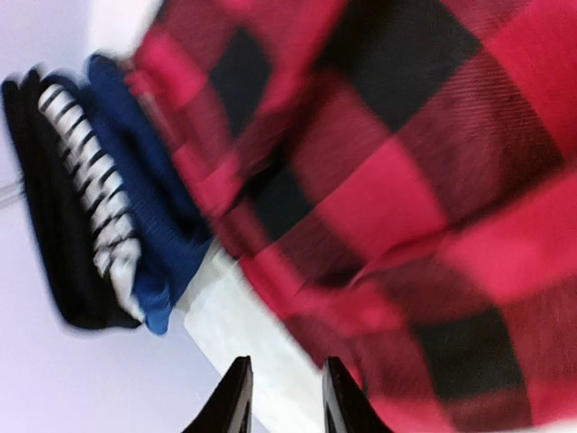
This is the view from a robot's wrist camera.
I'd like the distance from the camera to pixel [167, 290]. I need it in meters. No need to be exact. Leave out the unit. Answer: 0.21
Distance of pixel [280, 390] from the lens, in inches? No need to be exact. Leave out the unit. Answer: 10
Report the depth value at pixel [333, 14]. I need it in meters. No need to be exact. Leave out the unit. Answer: 0.06
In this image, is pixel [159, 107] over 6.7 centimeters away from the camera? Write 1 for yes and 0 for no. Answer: 1
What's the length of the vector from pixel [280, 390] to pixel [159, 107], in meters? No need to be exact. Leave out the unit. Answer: 0.24
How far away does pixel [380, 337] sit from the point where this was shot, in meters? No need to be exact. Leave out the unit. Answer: 0.12
